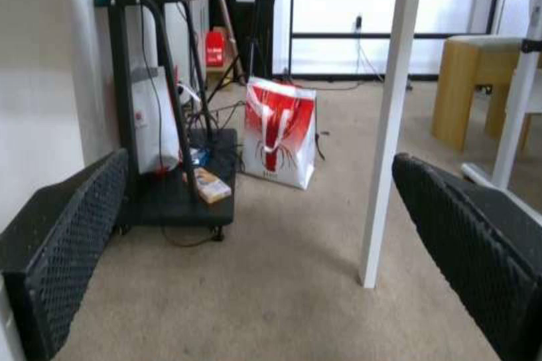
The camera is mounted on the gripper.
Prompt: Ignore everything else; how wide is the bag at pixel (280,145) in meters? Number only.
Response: 0.29

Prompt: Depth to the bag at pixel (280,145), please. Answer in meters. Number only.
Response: 1.31

